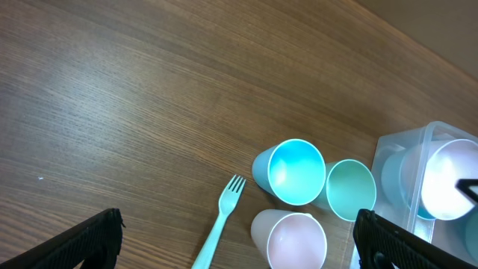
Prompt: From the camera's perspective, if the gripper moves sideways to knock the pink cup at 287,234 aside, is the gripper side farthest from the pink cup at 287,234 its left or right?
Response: Left

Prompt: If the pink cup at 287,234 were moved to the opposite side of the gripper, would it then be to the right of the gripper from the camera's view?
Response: No

